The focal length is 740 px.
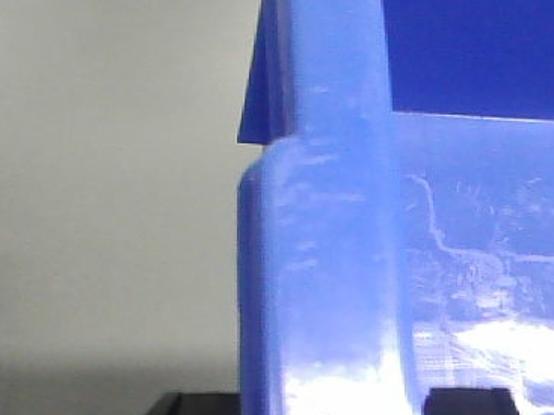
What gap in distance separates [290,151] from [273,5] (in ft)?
0.09

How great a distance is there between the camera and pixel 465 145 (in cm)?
31.1

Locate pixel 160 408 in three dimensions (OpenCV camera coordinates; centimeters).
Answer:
(-1.6, 2.7, 10.1)

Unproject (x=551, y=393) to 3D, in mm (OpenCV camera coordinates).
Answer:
(104, 70, 277)

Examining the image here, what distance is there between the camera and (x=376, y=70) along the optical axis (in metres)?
0.11

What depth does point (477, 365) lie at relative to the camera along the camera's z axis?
273 mm

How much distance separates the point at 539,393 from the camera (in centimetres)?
27.8

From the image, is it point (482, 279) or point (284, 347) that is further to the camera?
point (482, 279)

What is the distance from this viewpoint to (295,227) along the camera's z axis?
9.5 cm

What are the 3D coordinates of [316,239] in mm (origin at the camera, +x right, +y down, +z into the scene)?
(5, 4, 94)

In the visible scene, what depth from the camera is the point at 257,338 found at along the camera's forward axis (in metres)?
0.09

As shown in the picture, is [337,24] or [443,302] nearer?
[337,24]

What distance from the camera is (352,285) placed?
3.63 inches

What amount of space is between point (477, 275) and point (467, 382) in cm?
4.3

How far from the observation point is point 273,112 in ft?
0.37

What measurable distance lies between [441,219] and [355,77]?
20.3cm

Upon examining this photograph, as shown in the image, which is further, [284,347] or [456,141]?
[456,141]

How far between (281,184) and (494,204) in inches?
8.70

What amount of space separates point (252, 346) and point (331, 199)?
0.069 feet

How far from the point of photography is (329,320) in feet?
0.30
